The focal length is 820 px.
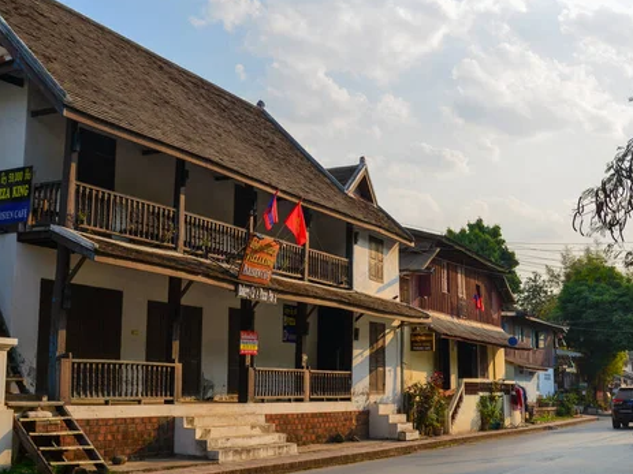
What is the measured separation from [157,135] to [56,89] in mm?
2483

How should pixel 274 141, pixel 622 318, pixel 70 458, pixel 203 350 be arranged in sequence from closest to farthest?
pixel 70 458 → pixel 203 350 → pixel 274 141 → pixel 622 318

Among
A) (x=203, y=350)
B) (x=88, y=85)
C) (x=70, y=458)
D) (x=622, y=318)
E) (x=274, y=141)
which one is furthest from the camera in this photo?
(x=622, y=318)

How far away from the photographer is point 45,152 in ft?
53.4

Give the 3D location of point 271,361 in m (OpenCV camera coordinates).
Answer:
(-1.28, 3.54, 23.25)

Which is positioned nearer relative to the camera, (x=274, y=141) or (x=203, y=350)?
(x=203, y=350)

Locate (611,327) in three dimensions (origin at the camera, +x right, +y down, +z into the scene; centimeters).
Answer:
(2005, 613, 5515)

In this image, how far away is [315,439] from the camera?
21.6 meters

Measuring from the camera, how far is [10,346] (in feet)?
42.3

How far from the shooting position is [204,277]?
16.7 meters

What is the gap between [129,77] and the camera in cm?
1962

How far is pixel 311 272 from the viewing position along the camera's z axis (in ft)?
75.6

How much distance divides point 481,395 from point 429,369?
2416mm

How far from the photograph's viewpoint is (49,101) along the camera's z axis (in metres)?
15.9

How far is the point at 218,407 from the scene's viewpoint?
17.8 metres

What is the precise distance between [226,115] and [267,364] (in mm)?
7458

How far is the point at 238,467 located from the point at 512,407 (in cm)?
2037

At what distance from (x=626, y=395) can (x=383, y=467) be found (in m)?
18.9

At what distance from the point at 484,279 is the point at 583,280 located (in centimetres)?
3027

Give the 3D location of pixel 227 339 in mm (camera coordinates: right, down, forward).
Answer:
(-2309, 2665, 21252)

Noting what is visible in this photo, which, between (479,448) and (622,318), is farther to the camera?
(622,318)

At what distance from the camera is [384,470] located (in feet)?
54.4
